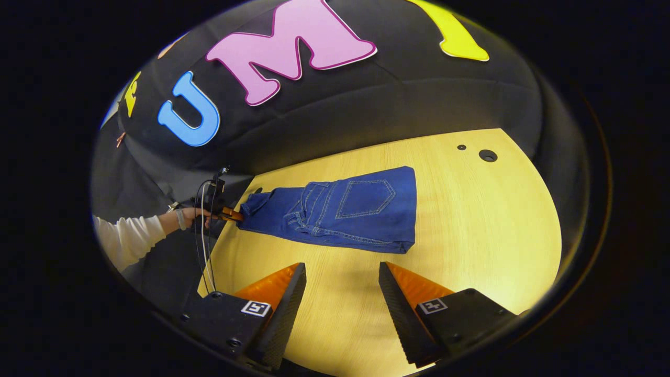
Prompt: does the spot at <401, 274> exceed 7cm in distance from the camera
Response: yes

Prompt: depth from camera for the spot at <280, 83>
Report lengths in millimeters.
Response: Roughly 318mm.

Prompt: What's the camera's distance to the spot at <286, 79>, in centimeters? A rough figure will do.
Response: I'd say 31cm.

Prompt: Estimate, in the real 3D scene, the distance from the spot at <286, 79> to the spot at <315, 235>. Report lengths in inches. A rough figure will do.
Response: Around 17in, point to point.

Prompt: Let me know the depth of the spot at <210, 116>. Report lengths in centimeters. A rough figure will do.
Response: Approximately 39cm.

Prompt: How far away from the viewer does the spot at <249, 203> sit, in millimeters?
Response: Its depth is about 648mm.

